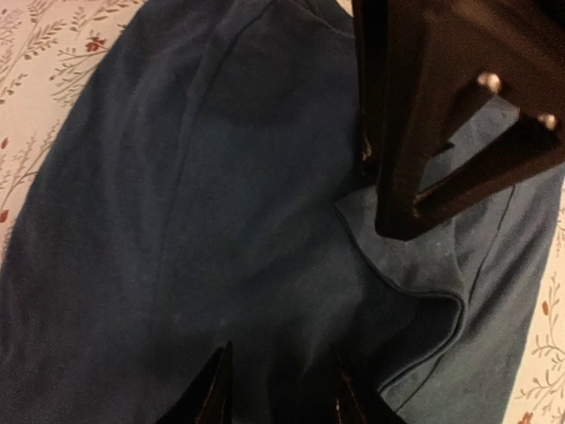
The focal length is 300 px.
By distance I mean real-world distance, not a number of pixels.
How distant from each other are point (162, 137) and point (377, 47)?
0.09 meters

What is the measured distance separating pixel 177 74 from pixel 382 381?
16.0 centimetres

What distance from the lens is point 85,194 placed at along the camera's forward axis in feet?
0.37

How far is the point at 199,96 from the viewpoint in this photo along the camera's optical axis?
124 millimetres

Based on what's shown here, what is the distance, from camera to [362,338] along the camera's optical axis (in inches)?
4.42

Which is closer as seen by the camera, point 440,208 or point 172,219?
point 440,208

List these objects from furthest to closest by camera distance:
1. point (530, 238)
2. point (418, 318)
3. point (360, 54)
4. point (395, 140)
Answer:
point (530, 238) → point (418, 318) → point (360, 54) → point (395, 140)

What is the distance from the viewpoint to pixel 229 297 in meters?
0.11

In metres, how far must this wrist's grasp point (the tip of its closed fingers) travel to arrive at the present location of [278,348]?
0.01

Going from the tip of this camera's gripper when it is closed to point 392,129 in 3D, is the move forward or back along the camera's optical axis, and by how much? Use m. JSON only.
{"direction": "back", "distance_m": 0.028}

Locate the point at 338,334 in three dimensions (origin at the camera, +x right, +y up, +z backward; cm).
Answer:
(2.3, -5.0, -11.1)

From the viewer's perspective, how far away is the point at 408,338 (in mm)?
108

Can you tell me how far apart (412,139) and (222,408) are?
0.300 feet

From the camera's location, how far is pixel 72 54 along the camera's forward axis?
138 mm

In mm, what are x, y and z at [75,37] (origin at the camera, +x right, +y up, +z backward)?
(-131, 109, -141)

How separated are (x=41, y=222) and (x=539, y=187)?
11.08 inches

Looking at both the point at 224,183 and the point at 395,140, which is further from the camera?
the point at 224,183

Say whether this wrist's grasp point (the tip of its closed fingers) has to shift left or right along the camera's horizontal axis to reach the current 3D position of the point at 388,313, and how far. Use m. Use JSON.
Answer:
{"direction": "right", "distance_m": 0.045}

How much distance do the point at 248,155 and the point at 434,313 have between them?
0.10 metres

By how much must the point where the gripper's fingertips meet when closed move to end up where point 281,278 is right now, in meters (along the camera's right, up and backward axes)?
(0.000, 0.025, -0.019)

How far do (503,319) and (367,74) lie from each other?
0.14m

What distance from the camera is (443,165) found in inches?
5.10

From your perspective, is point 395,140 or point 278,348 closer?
point 395,140

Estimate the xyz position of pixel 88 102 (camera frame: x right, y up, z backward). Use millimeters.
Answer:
(-97, 54, -125)

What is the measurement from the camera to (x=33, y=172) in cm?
11.9

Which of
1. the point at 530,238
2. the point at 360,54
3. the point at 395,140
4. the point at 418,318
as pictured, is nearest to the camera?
the point at 395,140

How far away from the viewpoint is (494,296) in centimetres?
12.2
